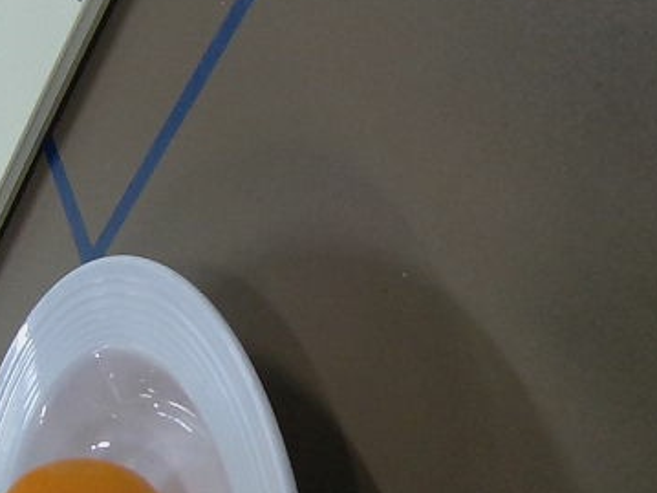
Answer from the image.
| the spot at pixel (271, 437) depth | 20.3 centimetres |
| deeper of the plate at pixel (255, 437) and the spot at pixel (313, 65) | The spot at pixel (313, 65) |
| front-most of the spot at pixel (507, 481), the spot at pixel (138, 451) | The spot at pixel (507, 481) |
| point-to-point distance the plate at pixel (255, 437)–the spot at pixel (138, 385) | 8.2 centimetres |
